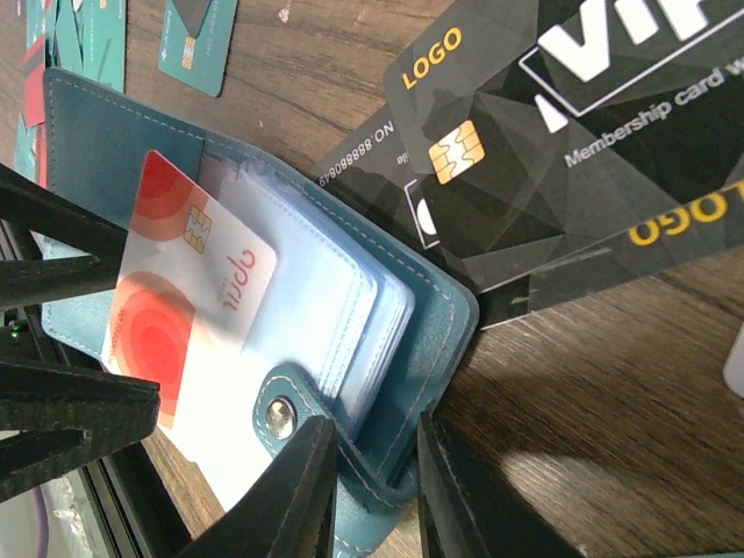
Would a small move of the gripper to the camera's right take it farther from the teal card at (194, 61)?
Answer:
yes
With only leftward moves allowed in the camera's view, which of the black VIP card at (562, 122) or the teal card at (194, 61) should be moved to close the gap between them?
Answer:
the black VIP card
If the arm drove the camera straight at either of the teal card at (194, 61) or the black VIP card at (562, 122) at the same speed, which would leave more time to stop before impact?
Answer:
the teal card
